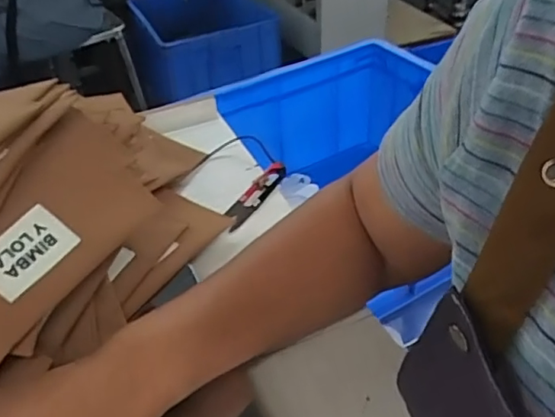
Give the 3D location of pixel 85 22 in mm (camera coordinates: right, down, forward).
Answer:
(-641, -621, 1859)

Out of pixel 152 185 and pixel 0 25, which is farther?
pixel 0 25

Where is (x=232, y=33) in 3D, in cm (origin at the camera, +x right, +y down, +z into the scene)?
(-15.9, -60.9, 195.9)

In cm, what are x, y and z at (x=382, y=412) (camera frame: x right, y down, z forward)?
(6.7, 13.0, 37.0)

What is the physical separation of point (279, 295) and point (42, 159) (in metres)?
0.191

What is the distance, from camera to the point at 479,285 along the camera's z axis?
0.803 feet

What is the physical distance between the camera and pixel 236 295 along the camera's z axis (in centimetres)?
37.0

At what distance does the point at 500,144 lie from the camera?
25.1 cm

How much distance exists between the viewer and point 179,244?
471mm

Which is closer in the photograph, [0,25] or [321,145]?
[321,145]

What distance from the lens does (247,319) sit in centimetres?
36.2

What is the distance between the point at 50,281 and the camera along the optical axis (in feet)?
1.173

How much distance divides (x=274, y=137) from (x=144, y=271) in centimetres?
52.7

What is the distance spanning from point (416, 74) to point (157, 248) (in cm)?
65.6

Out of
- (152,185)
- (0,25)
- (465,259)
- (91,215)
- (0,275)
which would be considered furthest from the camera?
(0,25)

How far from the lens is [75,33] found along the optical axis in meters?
1.878

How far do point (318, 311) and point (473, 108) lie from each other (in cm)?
19.1

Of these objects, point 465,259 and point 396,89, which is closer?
point 465,259

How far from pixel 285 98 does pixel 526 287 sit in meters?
0.704

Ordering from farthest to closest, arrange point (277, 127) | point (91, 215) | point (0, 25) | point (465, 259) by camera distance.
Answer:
point (0, 25) → point (277, 127) → point (91, 215) → point (465, 259)

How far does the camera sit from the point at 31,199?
37.5 centimetres

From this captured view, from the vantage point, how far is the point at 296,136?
955mm

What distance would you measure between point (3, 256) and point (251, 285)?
0.527ft
